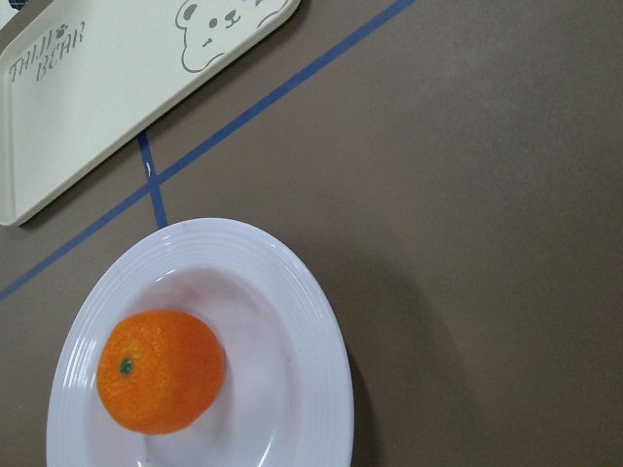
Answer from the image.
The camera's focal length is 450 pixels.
The orange: how wide?
A: 70 millimetres
B: 107 millimetres
C: 163 millimetres
A
From this vantage point, how far off is the orange?
A: 243 millimetres
B: 728 millimetres
C: 421 millimetres
A
